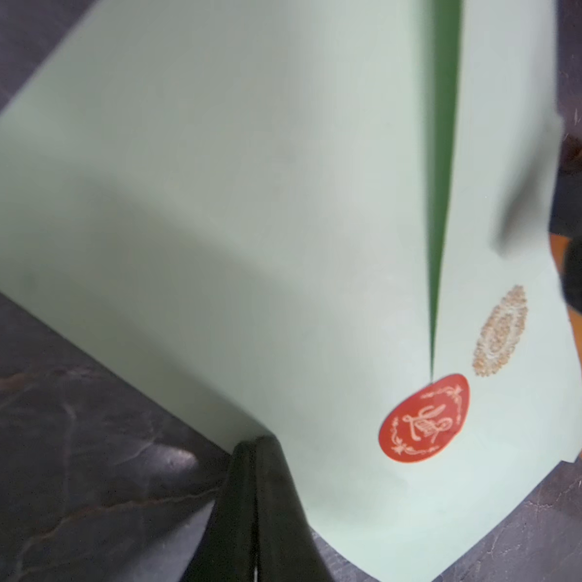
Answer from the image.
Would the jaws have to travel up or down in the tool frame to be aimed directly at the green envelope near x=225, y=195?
up
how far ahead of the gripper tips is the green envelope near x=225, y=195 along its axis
0.9 cm
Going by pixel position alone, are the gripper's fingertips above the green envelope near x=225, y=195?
no
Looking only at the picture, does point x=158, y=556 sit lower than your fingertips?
yes
